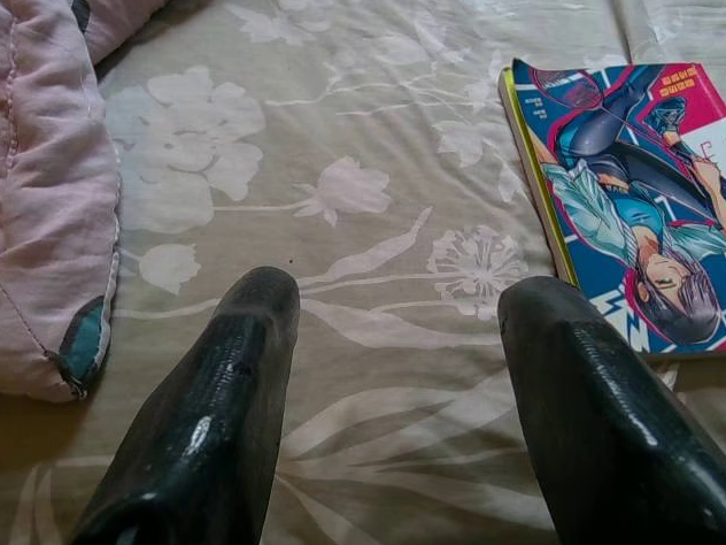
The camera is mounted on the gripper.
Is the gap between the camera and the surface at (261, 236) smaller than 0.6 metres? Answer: yes
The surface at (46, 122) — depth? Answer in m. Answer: 0.21 metres
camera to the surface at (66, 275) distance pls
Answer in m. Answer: 0.20 metres
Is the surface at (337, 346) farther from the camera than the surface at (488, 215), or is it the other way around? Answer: the surface at (488, 215)
